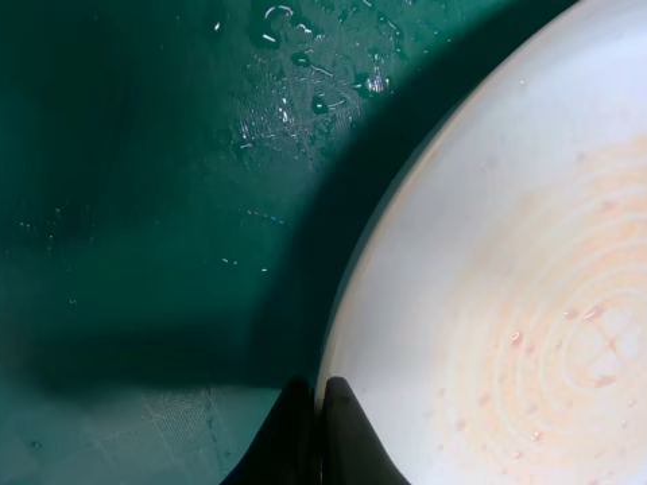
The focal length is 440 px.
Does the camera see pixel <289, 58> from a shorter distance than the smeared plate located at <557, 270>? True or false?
True.
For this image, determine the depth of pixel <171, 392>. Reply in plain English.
That's 9.0 centimeters.
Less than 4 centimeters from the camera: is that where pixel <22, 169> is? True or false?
False.
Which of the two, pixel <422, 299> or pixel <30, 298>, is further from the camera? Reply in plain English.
pixel <422, 299>
